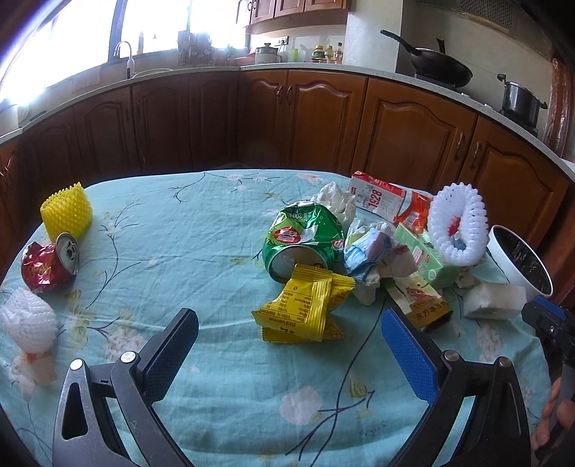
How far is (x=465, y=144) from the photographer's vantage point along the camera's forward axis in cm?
54.0

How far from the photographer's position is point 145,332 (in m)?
0.148

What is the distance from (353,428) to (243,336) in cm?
11.0

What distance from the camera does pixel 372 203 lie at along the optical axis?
31.5 cm

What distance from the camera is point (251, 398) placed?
123 millimetres

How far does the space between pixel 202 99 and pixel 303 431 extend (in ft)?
4.964

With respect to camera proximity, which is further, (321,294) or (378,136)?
(378,136)

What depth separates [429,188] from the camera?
2.401ft

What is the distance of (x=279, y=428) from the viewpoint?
0.351 feet

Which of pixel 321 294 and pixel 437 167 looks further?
pixel 437 167

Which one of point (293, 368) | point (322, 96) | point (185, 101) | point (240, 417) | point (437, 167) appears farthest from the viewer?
point (185, 101)

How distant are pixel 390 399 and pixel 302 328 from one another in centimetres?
9.4

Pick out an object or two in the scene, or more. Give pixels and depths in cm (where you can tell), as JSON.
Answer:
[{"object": "yellow foam sleeve", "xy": [67, 212]}, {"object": "table", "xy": [201, 230], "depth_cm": 25.5}, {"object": "yellow wrapper", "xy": [306, 309], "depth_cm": 13.9}, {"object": "white foam net", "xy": [27, 323]}, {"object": "red can", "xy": [49, 264]}, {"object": "crushed green can", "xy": [302, 241]}]

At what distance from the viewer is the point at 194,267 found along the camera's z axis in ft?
0.691

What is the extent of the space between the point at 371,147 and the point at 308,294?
883mm

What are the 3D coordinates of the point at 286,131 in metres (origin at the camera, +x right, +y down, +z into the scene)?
(-0.023, -0.634, 1.107)

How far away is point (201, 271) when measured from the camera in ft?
0.683

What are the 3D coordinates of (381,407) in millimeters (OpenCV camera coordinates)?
(66, 118, 120)
